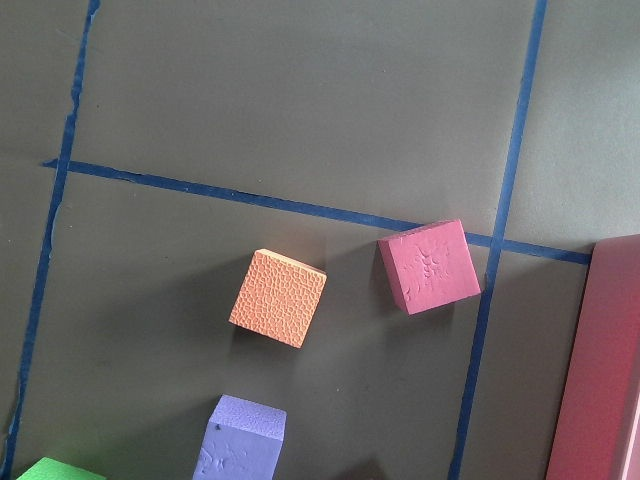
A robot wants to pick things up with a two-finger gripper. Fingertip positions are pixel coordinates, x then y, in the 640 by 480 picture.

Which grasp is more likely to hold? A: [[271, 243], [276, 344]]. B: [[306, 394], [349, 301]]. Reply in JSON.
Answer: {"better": "A", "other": "misses"}

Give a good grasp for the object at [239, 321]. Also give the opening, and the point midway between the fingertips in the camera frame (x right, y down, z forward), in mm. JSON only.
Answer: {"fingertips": [[235, 276], [326, 311]], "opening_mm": 82, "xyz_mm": [-34, 47, 388]}

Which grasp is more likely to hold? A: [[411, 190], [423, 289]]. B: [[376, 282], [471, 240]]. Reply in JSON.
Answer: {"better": "B", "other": "finger_hits_object"}

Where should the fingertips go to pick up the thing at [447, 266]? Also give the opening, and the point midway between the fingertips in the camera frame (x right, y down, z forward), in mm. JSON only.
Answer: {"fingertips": [[378, 278], [471, 251]], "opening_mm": 82, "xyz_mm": [88, 22, 393]}

